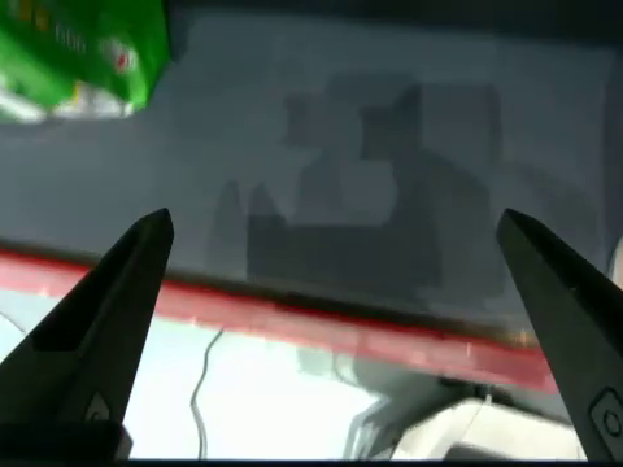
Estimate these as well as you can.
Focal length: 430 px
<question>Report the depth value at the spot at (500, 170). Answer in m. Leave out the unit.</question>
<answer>0.198</answer>
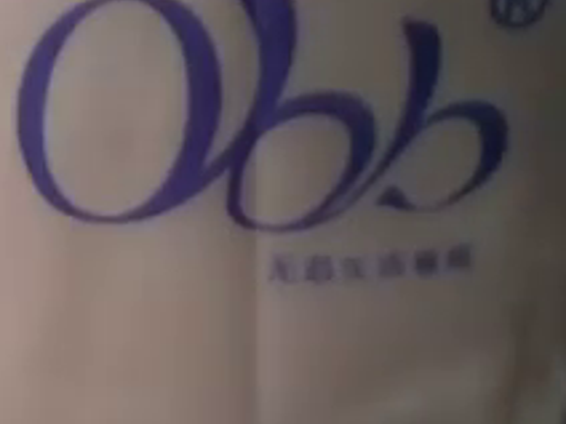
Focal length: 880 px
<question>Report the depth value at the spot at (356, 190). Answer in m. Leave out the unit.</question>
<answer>0.062</answer>
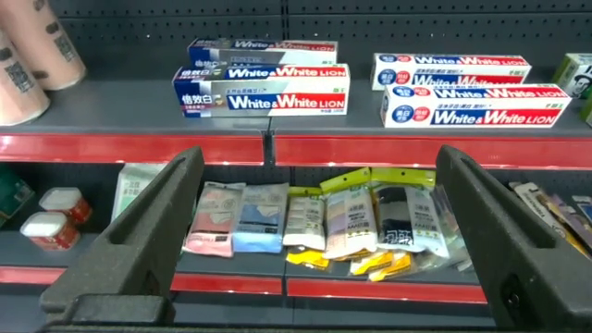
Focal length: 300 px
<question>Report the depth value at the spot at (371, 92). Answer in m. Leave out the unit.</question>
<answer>0.456</answer>
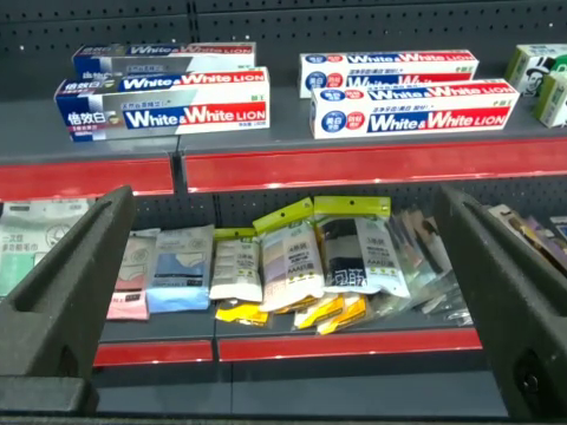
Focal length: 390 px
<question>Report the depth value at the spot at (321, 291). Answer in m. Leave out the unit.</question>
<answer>0.701</answer>
